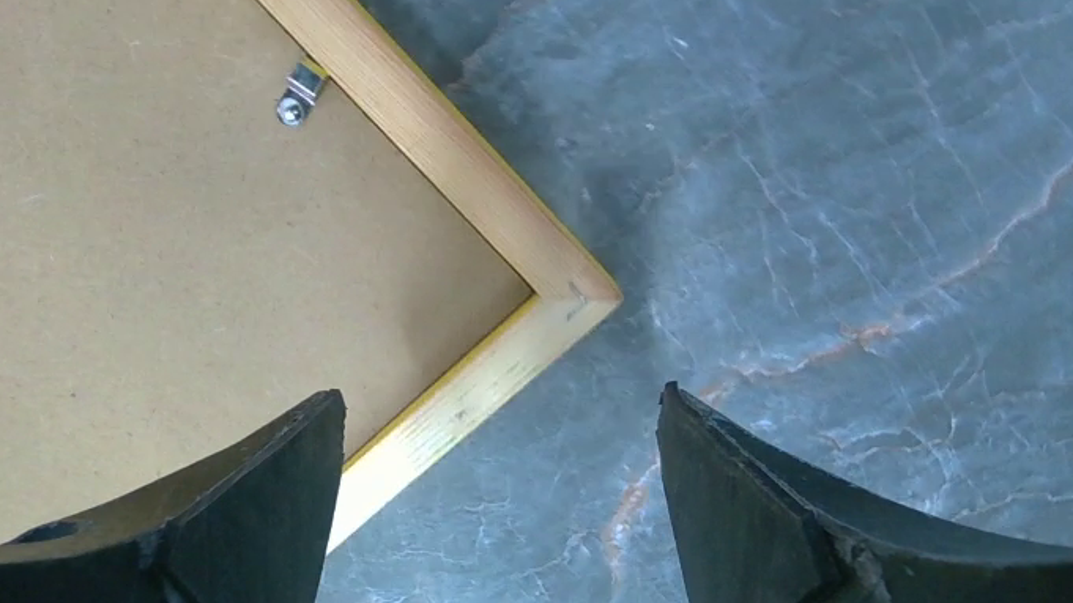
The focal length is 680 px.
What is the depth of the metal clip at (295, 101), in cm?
17.3
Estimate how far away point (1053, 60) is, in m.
0.171
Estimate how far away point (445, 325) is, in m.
0.193
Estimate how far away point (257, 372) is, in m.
0.199
